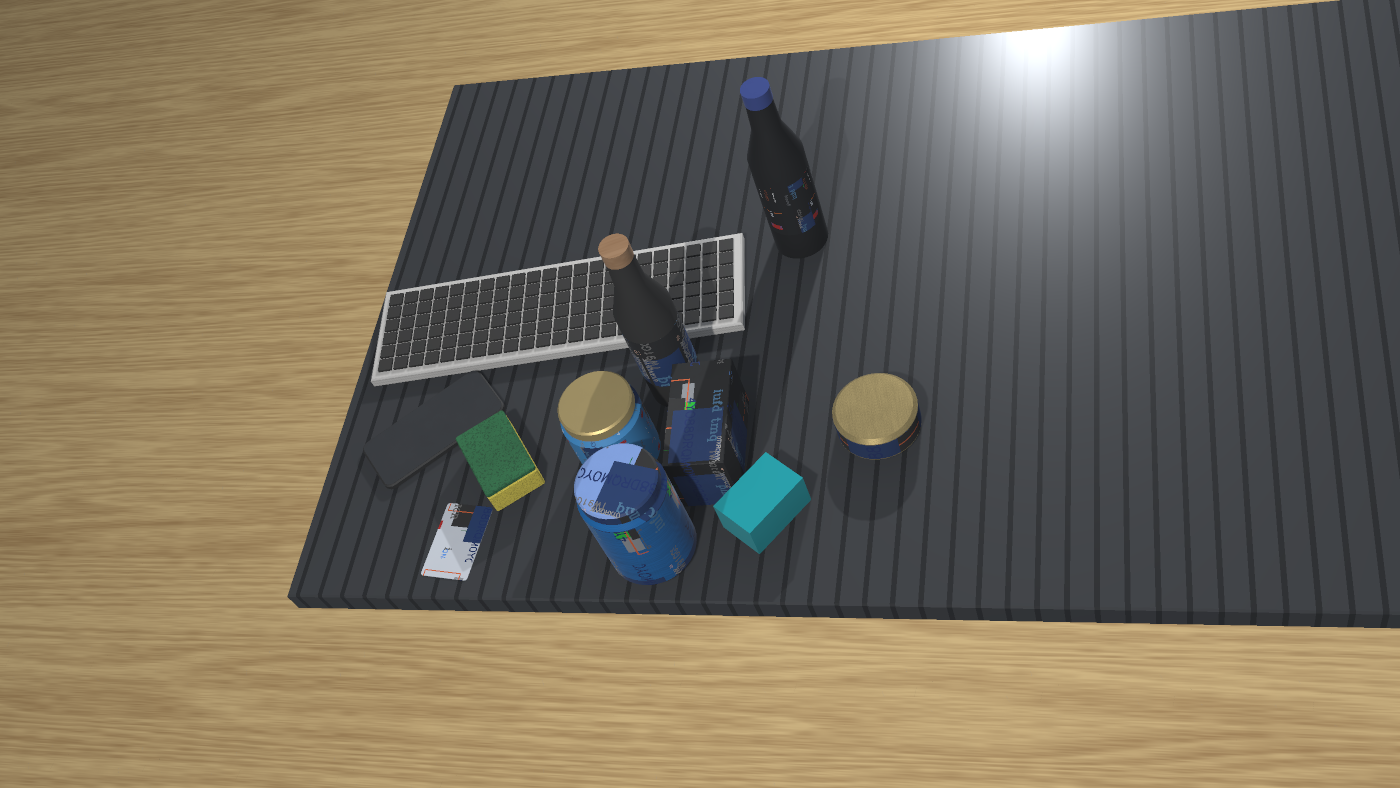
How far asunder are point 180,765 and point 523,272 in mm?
1190

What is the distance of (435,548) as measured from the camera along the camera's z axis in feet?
5.037

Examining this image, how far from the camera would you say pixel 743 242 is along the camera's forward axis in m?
1.657

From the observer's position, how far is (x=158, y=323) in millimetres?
3003

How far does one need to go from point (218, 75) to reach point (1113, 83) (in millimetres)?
2409

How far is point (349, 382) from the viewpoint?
277.2 centimetres

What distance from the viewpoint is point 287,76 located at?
336.1cm

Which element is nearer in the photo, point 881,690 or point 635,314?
point 635,314

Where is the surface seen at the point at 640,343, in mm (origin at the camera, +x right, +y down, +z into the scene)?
(-59, -50, 1469)

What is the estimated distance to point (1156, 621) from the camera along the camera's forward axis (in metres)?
1.314

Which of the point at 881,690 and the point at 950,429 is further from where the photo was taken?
the point at 881,690

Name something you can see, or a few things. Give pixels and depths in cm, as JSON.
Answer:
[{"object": "block", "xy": [762, 502], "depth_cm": 141.5}, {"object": "bottle", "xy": [782, 175], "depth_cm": 152.5}]

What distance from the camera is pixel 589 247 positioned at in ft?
5.657

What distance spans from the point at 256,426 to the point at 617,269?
157.4cm

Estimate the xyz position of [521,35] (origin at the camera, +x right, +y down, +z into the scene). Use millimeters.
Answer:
(-389, -782, 3225)

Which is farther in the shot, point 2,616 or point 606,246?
point 2,616

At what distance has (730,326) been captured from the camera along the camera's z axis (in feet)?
5.205

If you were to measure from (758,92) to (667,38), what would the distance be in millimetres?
1697
